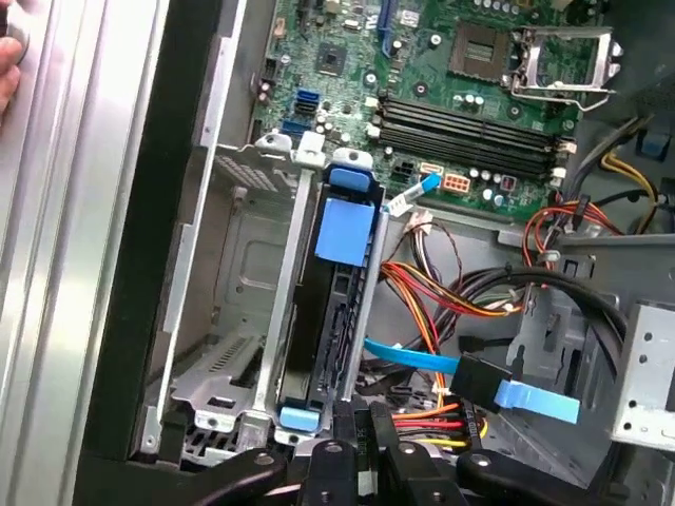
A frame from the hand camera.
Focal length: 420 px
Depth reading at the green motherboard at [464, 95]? 32.3 centimetres
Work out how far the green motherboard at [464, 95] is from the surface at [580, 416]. 24.1 centimetres
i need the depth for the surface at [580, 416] 25.5 centimetres
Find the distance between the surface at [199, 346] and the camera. 28.5 centimetres
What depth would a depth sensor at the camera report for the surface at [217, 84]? 16.8 centimetres
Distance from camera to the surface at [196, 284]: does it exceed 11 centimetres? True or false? true
